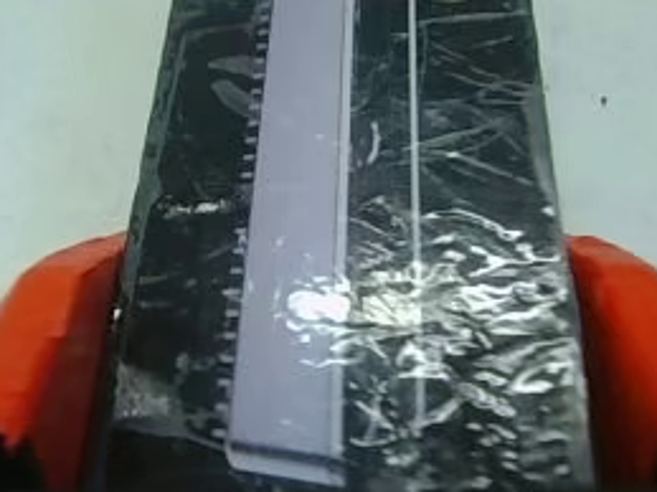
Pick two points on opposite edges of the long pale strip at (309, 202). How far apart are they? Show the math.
Physical size ≈ 1.4 cm
Edges: (253, 201), (349, 204)
Apparent size = sqrt((349 - 253)^2 + (204 - 201)^2) = 96 px
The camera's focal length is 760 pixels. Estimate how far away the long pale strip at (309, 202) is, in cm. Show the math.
Distance from the camera = focal length * physical size / apparent size = 760 * 1.4 / 96 = 11.1 cm
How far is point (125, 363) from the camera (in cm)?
10.2
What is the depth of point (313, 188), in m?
0.111
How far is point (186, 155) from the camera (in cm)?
11.7
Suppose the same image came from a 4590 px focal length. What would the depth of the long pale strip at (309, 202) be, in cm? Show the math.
Distance from the camera = focal length * physical size / apparent size = 4590 * 1.4 / 96 = 66.9 cm
